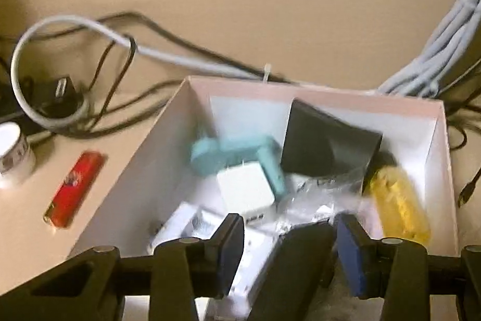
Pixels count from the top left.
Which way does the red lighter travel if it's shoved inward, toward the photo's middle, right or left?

right

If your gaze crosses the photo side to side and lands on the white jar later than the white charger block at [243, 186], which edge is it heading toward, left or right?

left

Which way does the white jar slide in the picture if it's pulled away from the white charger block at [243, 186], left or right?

left

